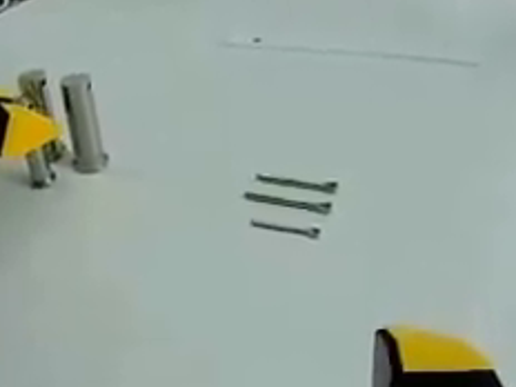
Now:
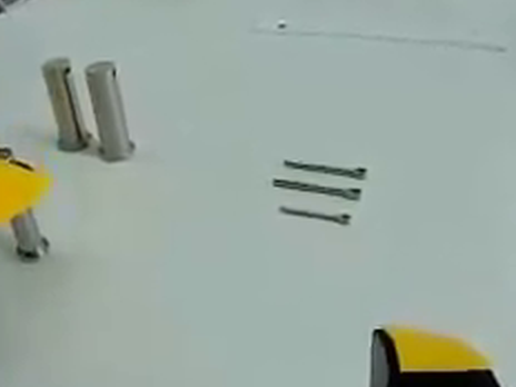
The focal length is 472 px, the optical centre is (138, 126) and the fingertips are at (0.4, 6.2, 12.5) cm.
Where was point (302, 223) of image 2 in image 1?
[274, 236]
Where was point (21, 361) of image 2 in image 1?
[4, 367]
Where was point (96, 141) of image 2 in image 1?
[70, 152]
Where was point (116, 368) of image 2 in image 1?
[95, 376]
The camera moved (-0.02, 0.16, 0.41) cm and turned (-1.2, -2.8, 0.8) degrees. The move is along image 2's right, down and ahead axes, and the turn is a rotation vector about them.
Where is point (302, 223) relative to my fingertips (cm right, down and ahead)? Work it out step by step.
In image 1: (274, 236)
Lens distortion: too large to triangulate
Estimated depth ≈ 23.4 cm
Right of the camera ≈ 8.6 cm
Down from the camera ≈ 5.1 cm
Offset = (right, down, depth) - fingertips = (8.6, 5.1, 23.4) - (0.4, 6.2, 12.5) = (8.2, -1.1, 10.9) cm
Between the fingers? no
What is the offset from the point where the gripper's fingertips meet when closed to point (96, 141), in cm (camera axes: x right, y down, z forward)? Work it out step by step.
In image 1: (70, 152)
Lens distortion: small
With the camera's turn undone = (70, 152) rotated by (1.2, 2.8, -0.8) degrees = (94, 143)
Shift in x = 94 - 96 = -2 px, too small to triangulate
Estimated depth ≈ 34.3 cm
Right of the camera = (x - centre x) · depth / focal length = (96 - 138) · 34.3 / 472 = -3.1 cm
Down from the camera = (y - centre y) · depth / focal length = (141 - 126) · 34.3 / 472 = 1.1 cm
Offset = (right, down, depth) - fingertips = (-3.1, 1.1, 34.3) - (0.4, 6.2, 12.5) = (-3.5, -5.1, 21.8) cm
Between the fingers? no
